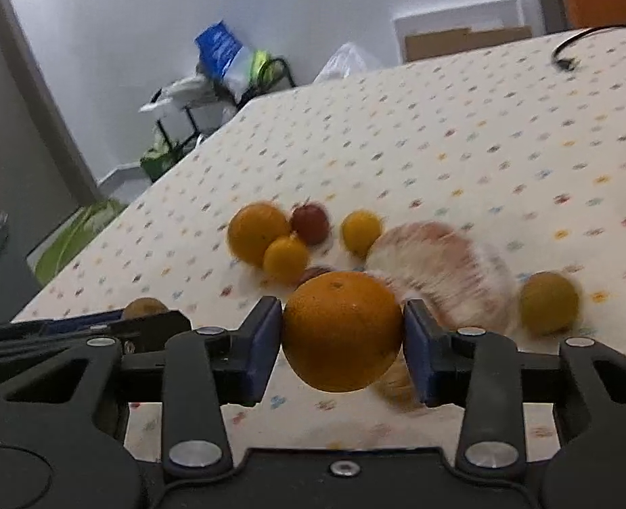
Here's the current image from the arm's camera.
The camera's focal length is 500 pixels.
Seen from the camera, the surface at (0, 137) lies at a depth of 230.5 centimetres.
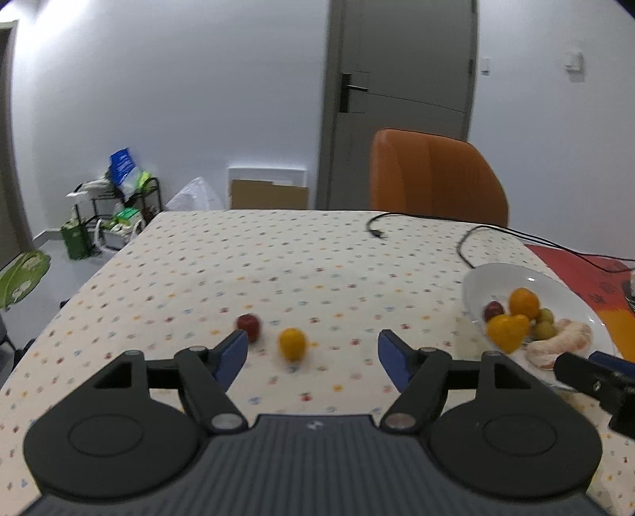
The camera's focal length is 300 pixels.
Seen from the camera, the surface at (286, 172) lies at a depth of 162.6 centimetres.
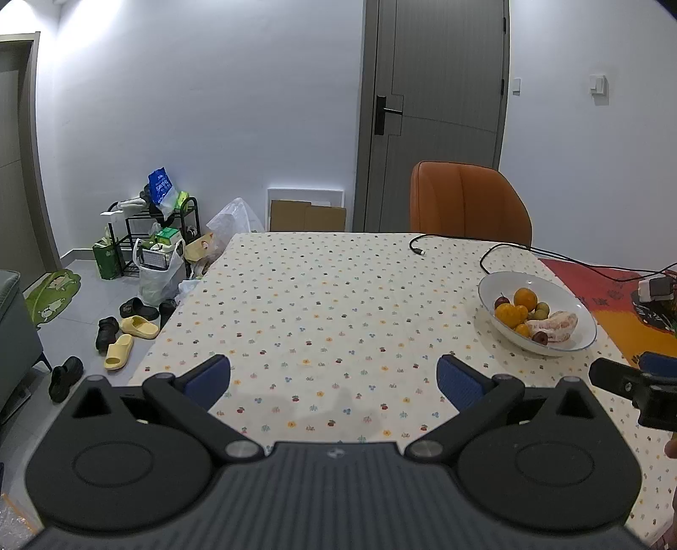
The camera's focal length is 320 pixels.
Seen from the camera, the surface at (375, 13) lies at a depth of 127.6 centimetres.
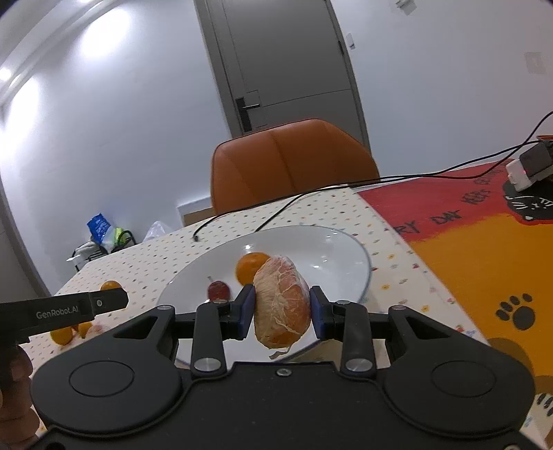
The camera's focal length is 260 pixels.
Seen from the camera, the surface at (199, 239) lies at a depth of 46.8 centimetres.
